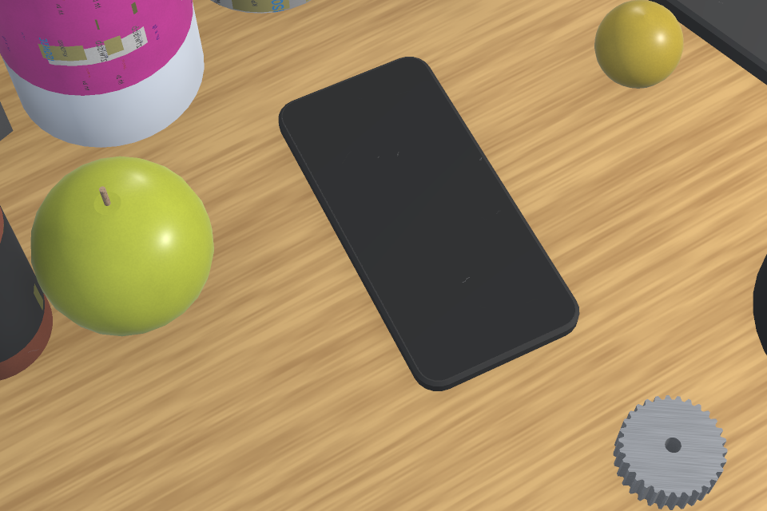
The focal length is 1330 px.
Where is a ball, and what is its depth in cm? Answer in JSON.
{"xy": [638, 44], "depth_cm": 58.5}
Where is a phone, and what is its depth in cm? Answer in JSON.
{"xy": [427, 223], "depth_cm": 57.3}
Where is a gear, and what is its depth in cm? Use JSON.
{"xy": [669, 452], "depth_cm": 51.4}
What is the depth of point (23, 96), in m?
0.593
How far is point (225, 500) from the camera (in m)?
0.522
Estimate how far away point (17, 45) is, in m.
0.548
